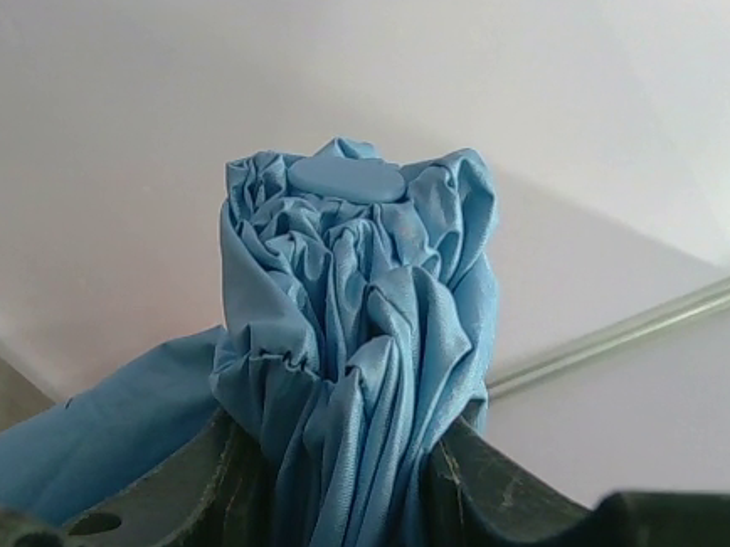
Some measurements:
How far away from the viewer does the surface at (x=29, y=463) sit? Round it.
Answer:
13 cm
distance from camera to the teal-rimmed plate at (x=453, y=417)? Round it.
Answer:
no teal-rimmed plate in this image
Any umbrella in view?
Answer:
yes
